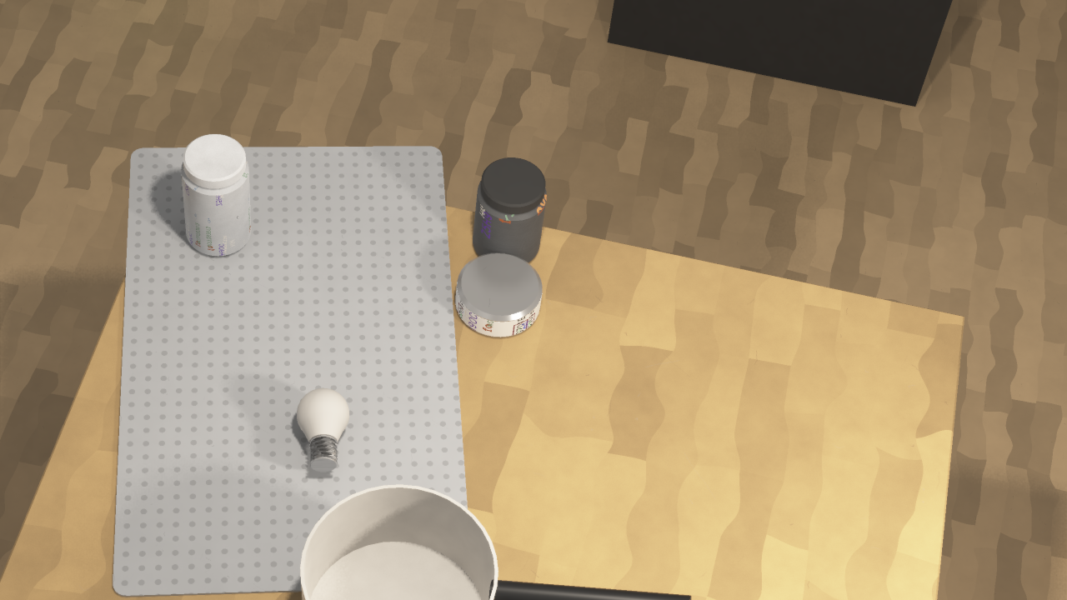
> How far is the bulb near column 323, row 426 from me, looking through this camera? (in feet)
Roughly 6.3 ft.
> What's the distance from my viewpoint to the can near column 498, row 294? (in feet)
Roughly 6.7 ft.
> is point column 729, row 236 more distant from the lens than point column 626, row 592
Yes.
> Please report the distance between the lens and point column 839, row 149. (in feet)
Roughly 10.2 ft.
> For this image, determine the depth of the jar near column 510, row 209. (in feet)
Roughly 6.7 ft.
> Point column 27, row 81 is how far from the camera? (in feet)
Roughly 10.0 ft.
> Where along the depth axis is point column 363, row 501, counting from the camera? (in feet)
Roughly 6.0 ft.
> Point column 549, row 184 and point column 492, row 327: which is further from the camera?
Point column 549, row 184.
